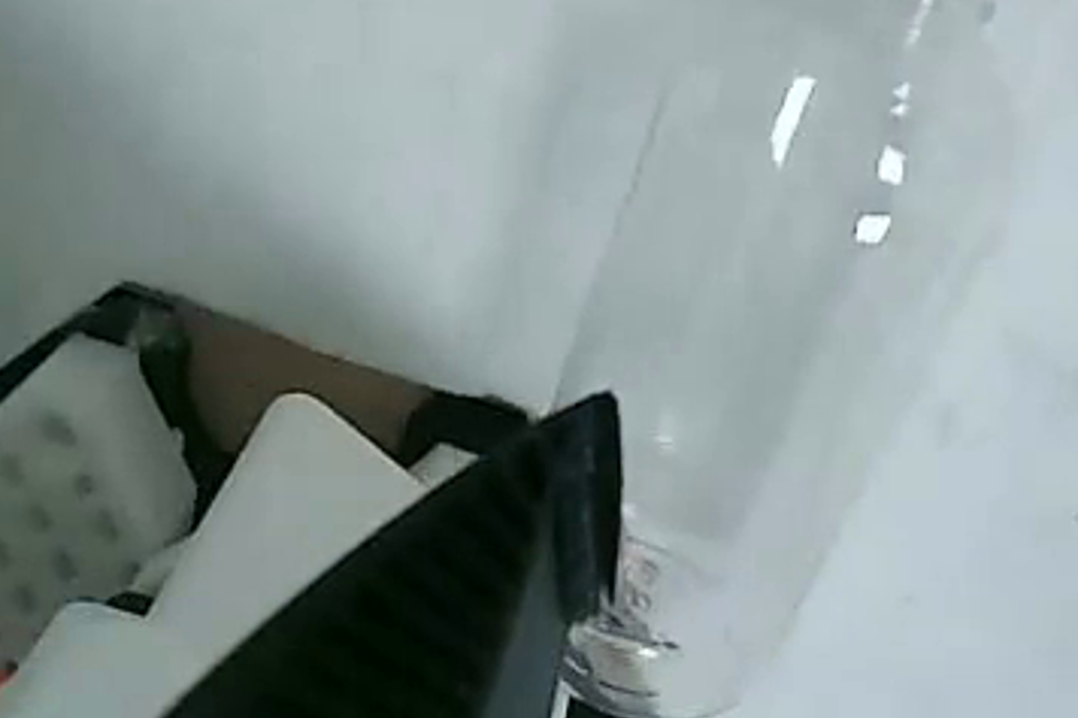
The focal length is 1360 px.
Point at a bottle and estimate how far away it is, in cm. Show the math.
Pixel: (822, 171)
Edge pixels: (612, 234), (913, 377)
Size in pixels = sqrt((913 - 612)^2 + (377 - 234)^2) = 333 px
True size: about 4.7 cm
Depth = focal length * true size / size in pixels = 1360 * 4.7 / 333 = 19.2 cm
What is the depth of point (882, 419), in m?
0.198
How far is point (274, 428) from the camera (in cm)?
18.6
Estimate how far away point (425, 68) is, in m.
0.180
